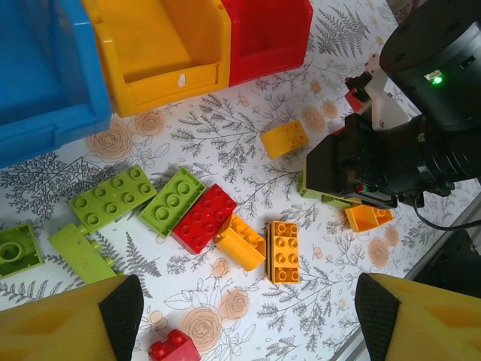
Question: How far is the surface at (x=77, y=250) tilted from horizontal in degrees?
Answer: About 1°.

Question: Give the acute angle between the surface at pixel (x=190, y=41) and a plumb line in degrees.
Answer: About 3°.

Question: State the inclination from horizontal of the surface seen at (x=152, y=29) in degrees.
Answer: About 1°.

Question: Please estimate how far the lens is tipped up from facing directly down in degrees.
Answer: About 31°.

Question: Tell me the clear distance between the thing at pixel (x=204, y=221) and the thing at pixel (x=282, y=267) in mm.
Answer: About 45 millimeters.

